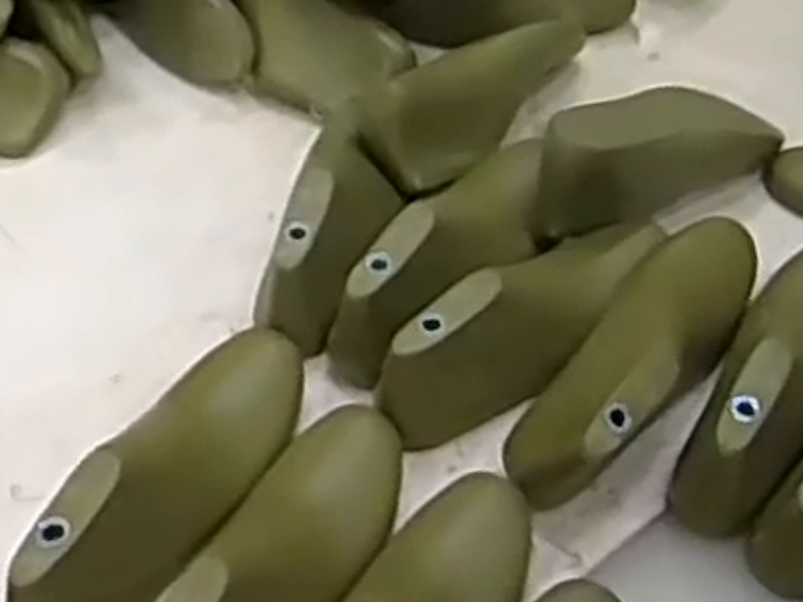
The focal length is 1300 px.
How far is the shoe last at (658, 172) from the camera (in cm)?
88.9
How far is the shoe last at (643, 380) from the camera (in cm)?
79.1
